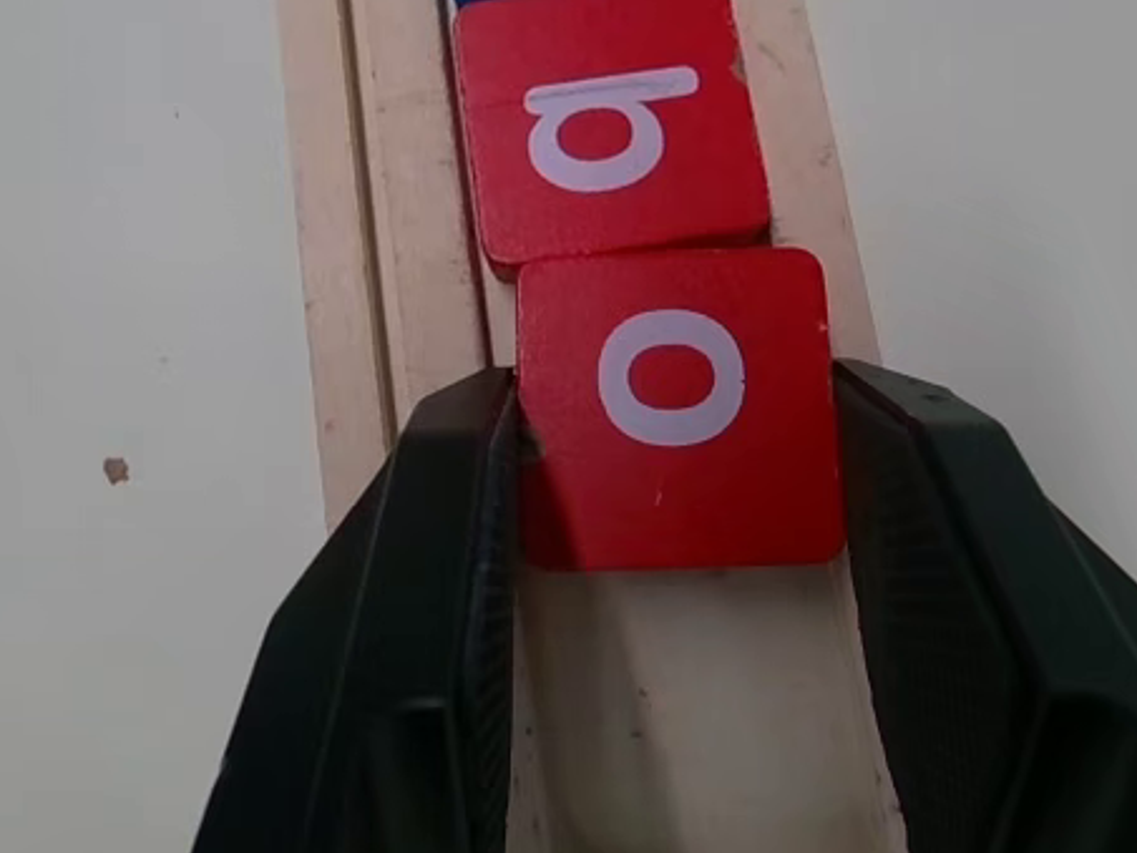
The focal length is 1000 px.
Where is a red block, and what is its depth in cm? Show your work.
Pixel: (672, 366)
Edges: (669, 252), (685, 566)
Size in pixels = √((685 − 669)² + (566 − 252)²) = 314 px
Real size ≈ 2.9 cm
Distance from the camera = focal length × real size ÷ size in pixels = 1000 × 2.9 ÷ 314 = 9.2 cm
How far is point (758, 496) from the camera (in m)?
0.089
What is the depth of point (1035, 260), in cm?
12.8
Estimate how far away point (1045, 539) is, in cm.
6.6
